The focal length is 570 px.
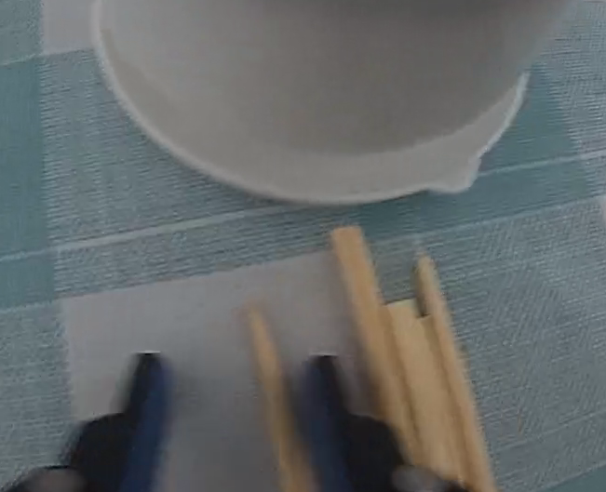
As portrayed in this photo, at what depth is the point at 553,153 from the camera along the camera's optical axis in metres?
0.151

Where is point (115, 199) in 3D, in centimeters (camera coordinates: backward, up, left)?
(-13.3, 1.1, 4.5)

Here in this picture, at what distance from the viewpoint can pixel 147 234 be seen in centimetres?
13.1

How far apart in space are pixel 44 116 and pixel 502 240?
0.403 feet

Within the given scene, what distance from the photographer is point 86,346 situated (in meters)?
0.122

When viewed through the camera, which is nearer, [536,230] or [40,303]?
[40,303]

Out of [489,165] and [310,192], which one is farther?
[489,165]

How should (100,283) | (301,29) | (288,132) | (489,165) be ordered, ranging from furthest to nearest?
(489,165) → (100,283) → (288,132) → (301,29)

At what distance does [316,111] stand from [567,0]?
0.149 feet

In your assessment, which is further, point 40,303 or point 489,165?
point 489,165

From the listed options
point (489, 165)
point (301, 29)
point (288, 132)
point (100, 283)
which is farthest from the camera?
point (489, 165)

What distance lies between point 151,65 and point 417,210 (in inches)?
2.88

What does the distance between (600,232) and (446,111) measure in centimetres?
7.7

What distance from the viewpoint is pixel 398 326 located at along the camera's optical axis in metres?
0.130

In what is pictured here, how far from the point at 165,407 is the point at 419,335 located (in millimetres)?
59

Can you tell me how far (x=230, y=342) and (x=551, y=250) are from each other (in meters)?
0.086

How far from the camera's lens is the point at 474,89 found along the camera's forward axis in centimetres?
9.3

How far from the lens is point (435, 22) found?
7.0cm

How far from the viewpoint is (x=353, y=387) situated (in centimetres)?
12.7

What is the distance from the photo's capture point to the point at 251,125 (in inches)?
4.15

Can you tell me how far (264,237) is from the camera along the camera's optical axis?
0.135m

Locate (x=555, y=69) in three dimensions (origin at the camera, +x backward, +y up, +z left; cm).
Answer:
(-16.1, 5.4, -8.0)

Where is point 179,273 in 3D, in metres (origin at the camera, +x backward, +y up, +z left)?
(-0.130, -0.006, 0.028)
